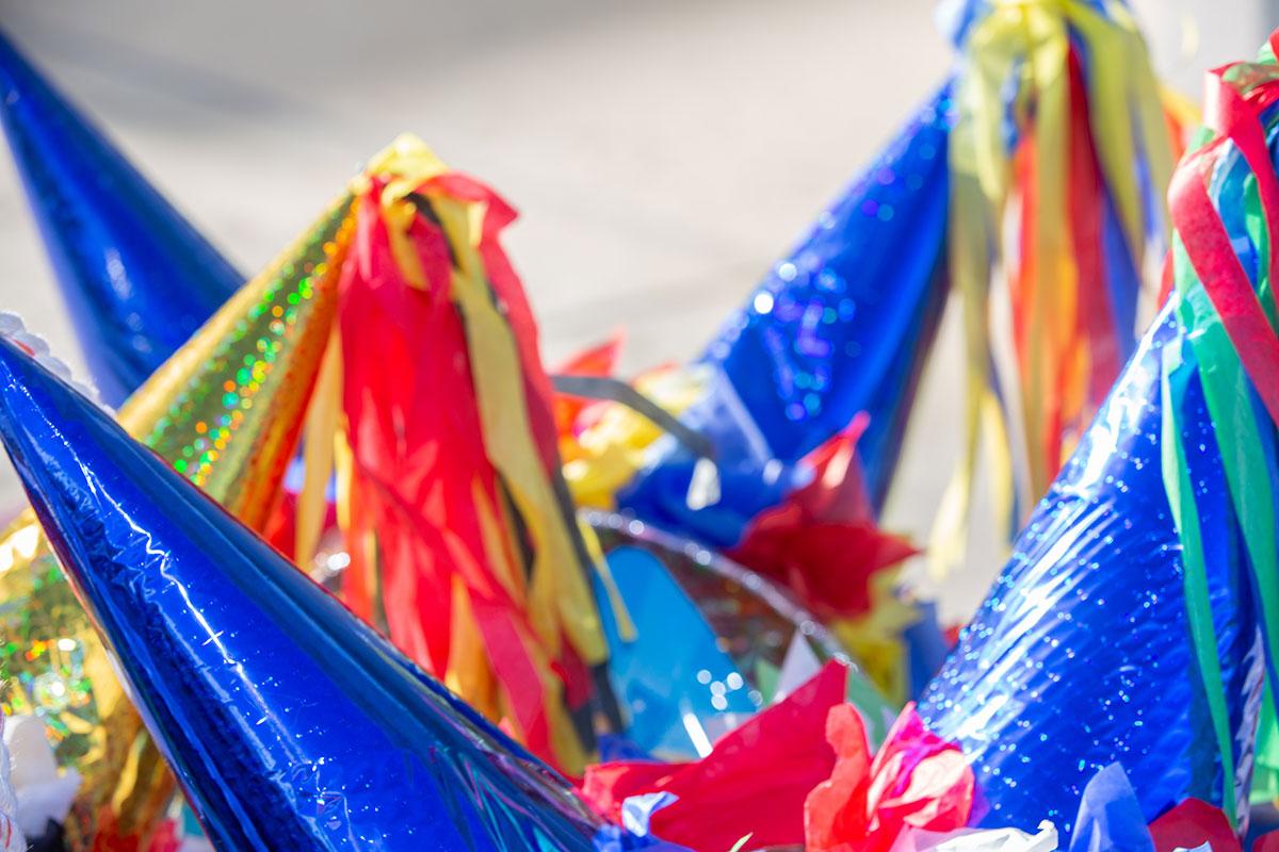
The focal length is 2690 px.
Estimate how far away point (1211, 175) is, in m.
0.90
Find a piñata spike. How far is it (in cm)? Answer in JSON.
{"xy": [1106, 626], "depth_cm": 89.8}
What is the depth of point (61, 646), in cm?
94.3
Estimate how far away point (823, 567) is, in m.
1.23
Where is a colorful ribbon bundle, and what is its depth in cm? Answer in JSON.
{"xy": [450, 459], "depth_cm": 103.6}
